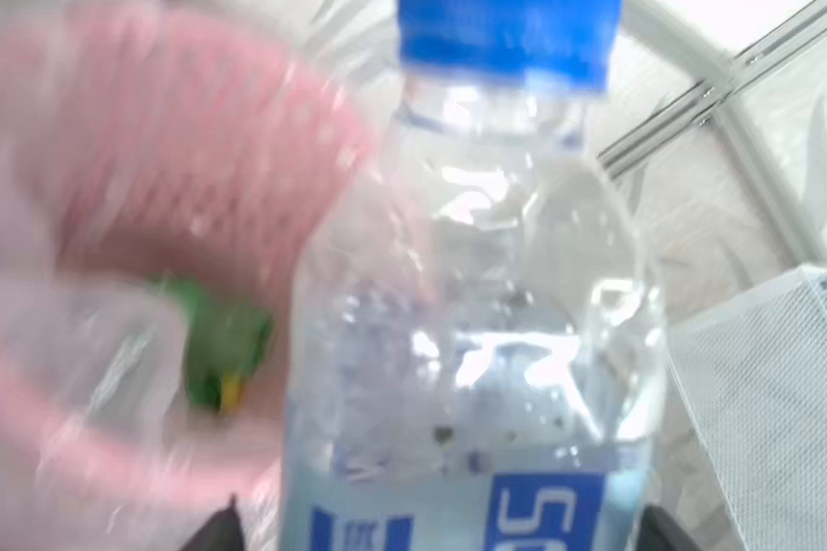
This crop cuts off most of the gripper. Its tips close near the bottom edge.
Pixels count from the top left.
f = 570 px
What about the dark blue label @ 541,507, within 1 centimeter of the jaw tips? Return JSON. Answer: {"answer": false}
